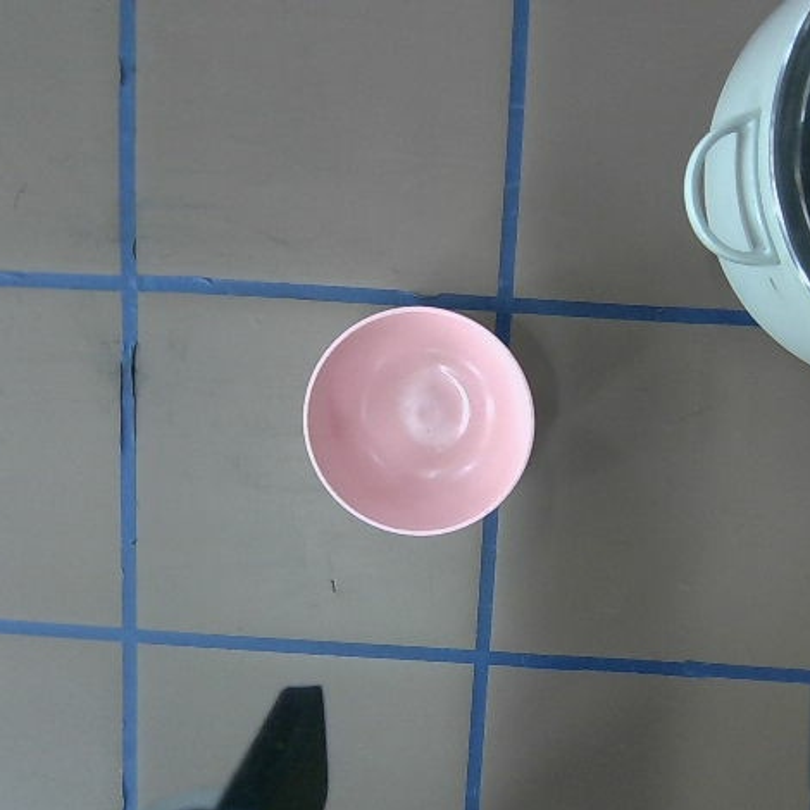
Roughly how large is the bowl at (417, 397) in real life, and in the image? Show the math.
Real size ≈ 13.4 cm
Opposite edges: (304, 421), (533, 421)
Size in the image = 533 − 304 = 229 px
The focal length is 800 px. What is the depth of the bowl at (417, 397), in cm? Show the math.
Distance from the camera = focal length × real size ÷ size in the image = 800 × 13.4 ÷ 229 = 46.8 cm
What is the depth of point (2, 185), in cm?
50.2
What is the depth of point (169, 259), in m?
0.507
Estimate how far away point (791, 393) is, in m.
0.515
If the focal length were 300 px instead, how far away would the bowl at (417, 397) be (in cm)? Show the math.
Distance from the camera = focal length × real size ÷ size in the image = 300 × 13.4 ÷ 229 = 17.6 cm
